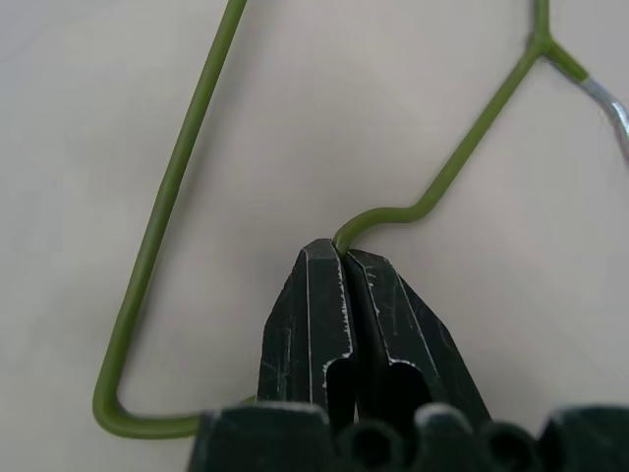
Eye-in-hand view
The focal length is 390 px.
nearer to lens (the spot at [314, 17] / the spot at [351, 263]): The spot at [351, 263]
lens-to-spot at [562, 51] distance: 5 inches
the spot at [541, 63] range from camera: 5 inches
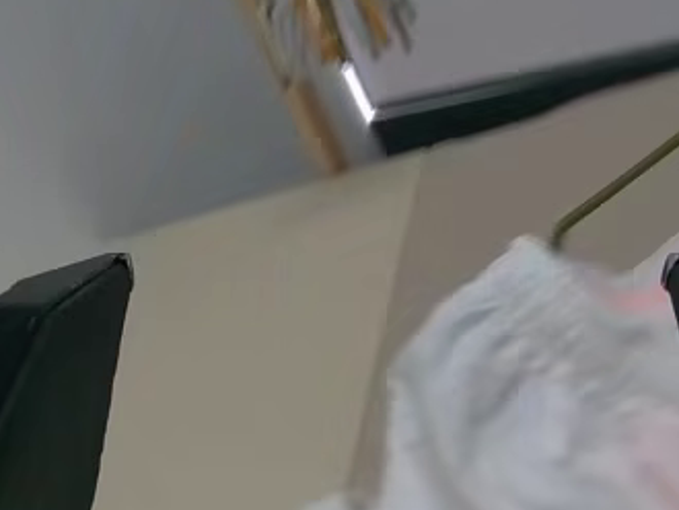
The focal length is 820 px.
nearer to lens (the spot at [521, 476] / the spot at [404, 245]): The spot at [521, 476]
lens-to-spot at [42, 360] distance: 3 inches
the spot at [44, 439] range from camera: 3 inches
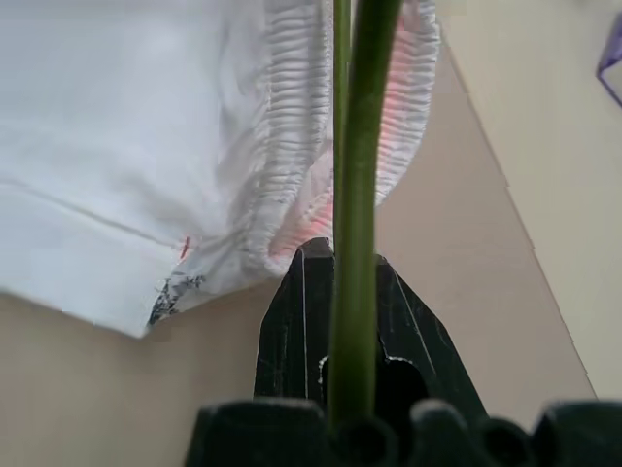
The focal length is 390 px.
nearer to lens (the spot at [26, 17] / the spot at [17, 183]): The spot at [17, 183]
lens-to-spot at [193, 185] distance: 6 inches
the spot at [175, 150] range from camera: 6 inches
